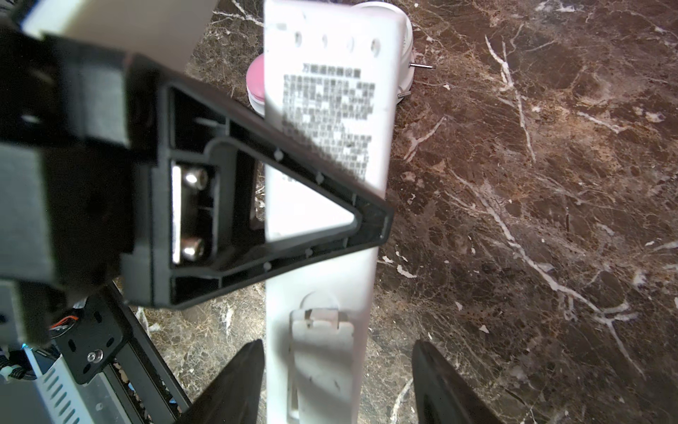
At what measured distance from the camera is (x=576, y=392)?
205 mm

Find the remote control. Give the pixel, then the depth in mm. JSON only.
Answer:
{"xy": [330, 283], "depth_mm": 100}

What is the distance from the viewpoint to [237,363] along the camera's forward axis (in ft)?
0.253

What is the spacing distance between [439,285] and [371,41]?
0.730ft

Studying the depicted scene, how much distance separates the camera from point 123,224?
0.210 ft

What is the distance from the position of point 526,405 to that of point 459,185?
19.9cm

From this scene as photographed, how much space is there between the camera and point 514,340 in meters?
0.222

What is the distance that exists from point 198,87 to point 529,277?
295mm

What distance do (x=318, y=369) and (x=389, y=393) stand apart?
163mm

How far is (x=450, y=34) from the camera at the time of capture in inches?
12.36

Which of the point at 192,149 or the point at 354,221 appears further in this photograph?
the point at 354,221

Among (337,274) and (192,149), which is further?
(337,274)

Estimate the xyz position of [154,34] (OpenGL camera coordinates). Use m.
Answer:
(-0.060, 0.057, -0.078)

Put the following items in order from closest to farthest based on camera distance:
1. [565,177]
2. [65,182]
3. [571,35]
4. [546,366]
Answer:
[65,182] < [546,366] < [565,177] < [571,35]

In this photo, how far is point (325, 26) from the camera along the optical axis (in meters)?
0.078

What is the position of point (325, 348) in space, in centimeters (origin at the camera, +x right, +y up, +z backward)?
(-0.5, -5.3, -10.4)

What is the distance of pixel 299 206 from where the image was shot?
0.300ft

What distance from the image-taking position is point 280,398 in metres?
0.115
